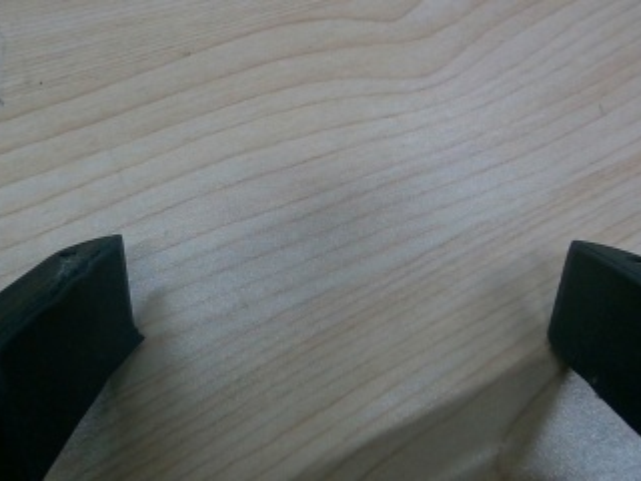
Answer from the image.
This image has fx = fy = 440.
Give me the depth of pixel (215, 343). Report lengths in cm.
9.6 centimeters
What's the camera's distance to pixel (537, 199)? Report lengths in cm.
11.4 centimeters
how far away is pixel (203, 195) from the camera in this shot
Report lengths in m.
0.111 meters
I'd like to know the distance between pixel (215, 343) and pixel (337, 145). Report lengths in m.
0.061 meters
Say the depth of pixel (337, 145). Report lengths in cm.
11.9 centimeters
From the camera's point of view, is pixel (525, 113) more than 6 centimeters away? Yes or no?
yes
